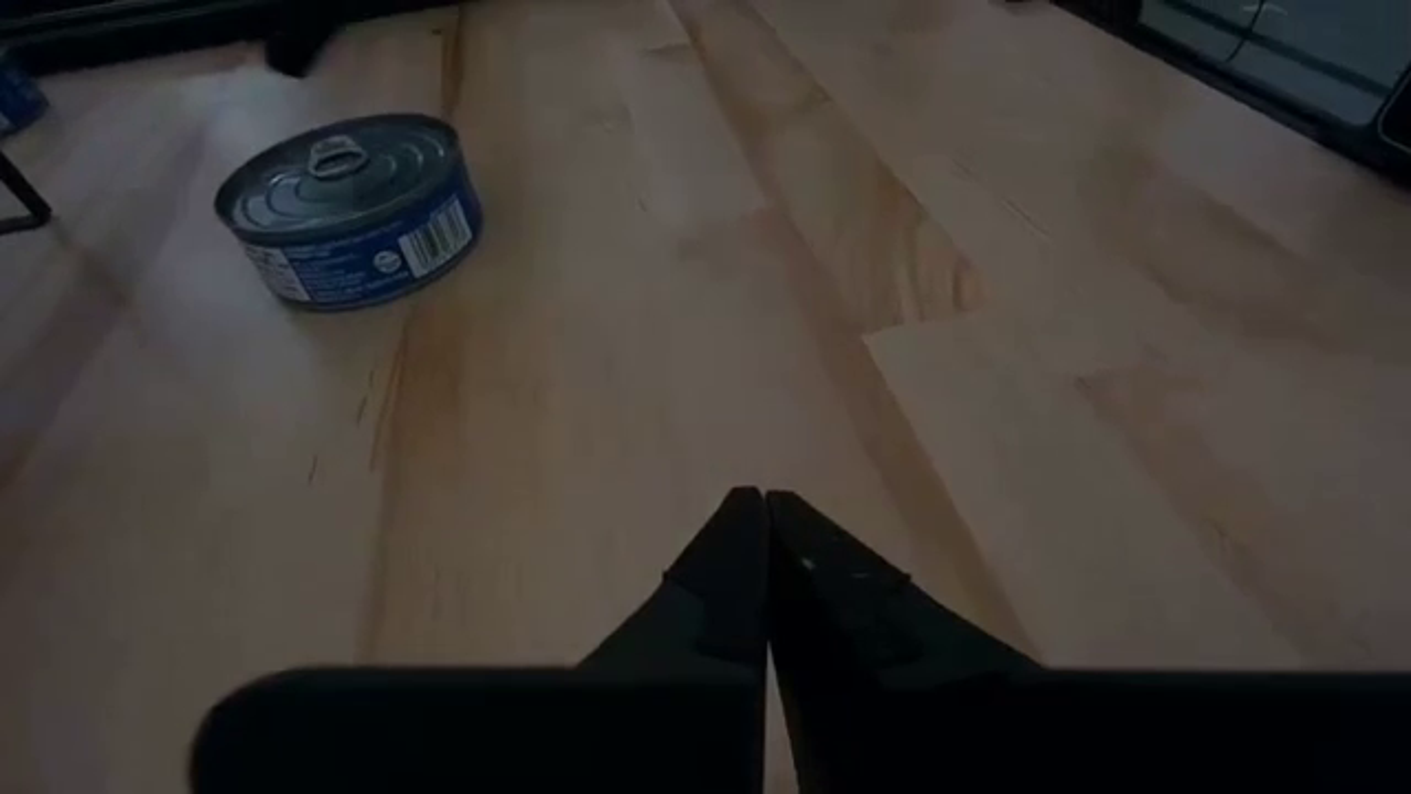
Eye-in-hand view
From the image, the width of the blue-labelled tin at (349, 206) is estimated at 3.0 in.
